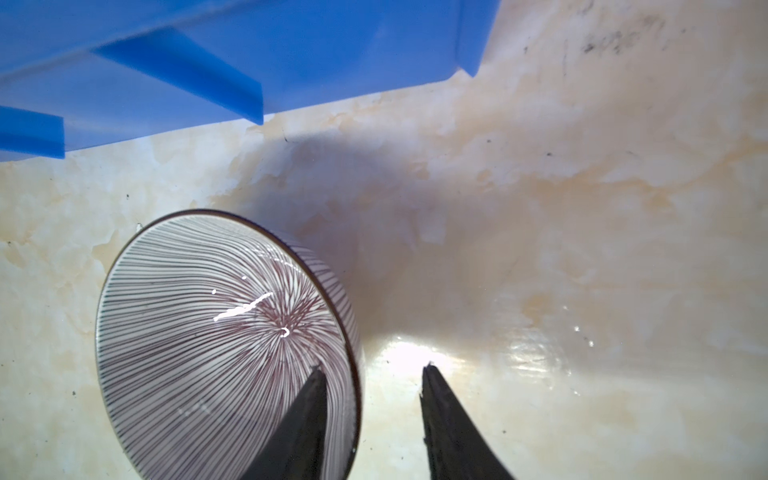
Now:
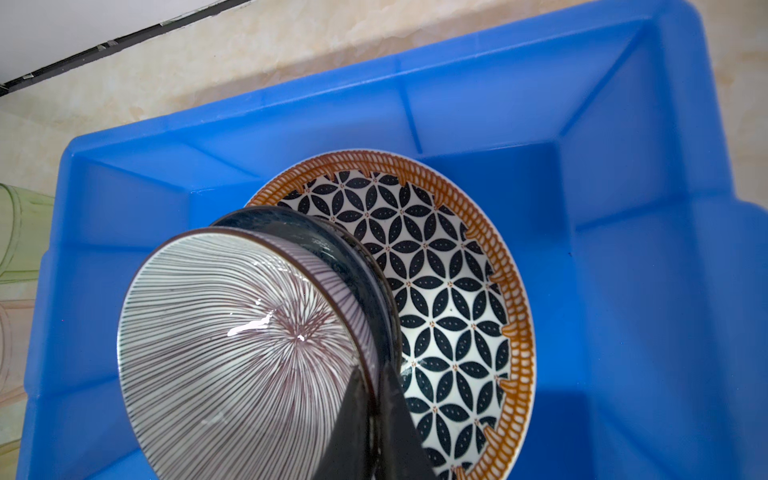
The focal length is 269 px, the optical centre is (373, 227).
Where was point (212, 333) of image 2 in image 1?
moved
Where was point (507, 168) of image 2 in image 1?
out of view
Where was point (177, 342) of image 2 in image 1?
moved
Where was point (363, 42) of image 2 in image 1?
out of view
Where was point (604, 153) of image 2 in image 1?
out of view
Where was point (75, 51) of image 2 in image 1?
out of view
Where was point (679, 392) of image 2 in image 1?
out of view
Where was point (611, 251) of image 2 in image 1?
out of view
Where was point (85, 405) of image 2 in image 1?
out of view
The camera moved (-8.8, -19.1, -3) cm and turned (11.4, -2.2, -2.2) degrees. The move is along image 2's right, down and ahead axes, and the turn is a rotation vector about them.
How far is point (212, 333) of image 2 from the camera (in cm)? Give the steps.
In image 1: it moved, so can't triangulate
Depth by eye ≈ 13.3 cm
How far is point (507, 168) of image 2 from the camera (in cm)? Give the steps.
In image 1: out of view, so can't triangulate
Depth by eye ≈ 19.3 cm
